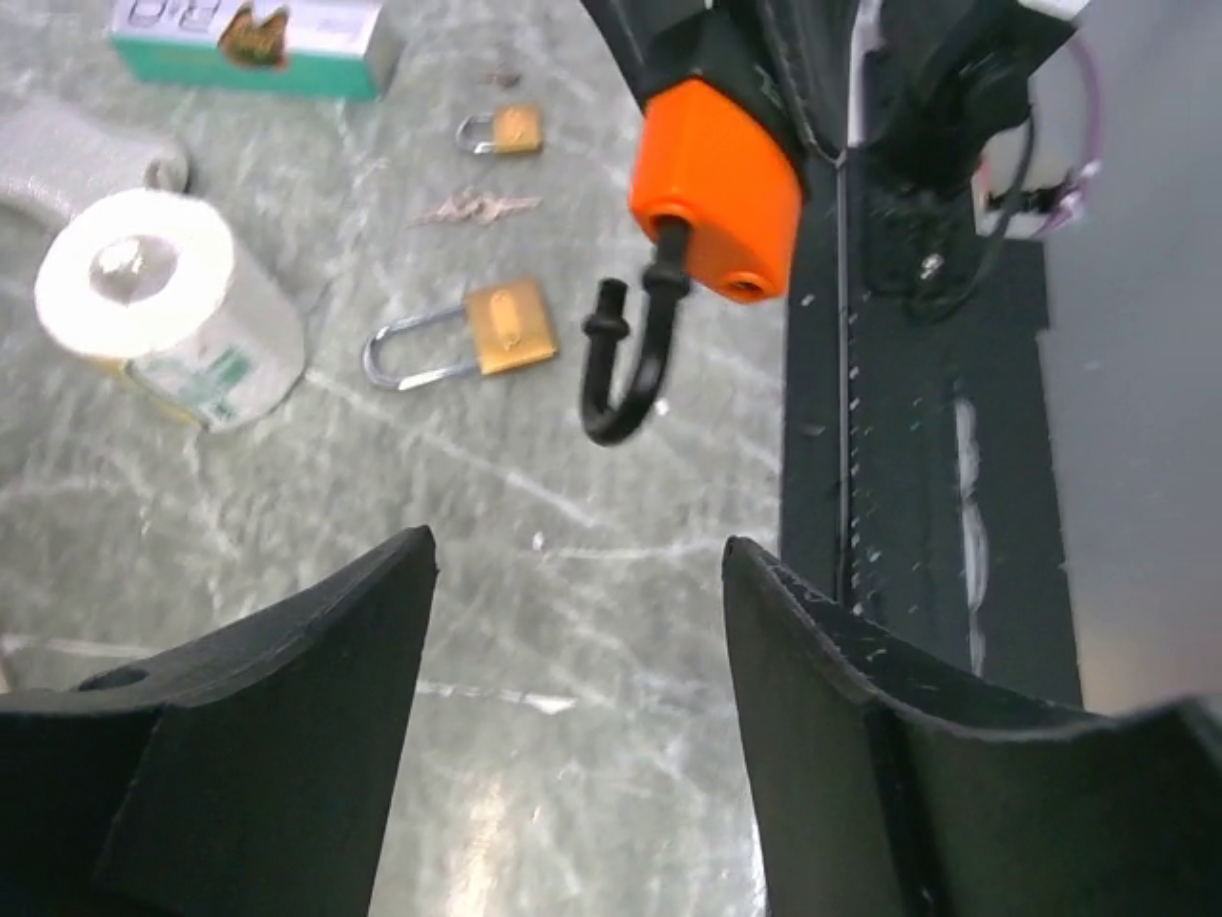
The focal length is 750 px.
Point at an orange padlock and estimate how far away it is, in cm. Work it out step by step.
Pixel: (715, 170)
Endpoints: (644, 122), (789, 261)
Apparent size = sqrt((789 - 644)^2 + (261 - 122)^2) = 201 px
Actual size ≈ 4.0 cm
Distance from the camera = focal length * actual size / apparent size = 750 * 4.0 / 201 = 14.9 cm
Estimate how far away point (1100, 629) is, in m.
0.391
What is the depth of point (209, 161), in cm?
51.5
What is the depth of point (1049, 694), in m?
0.380
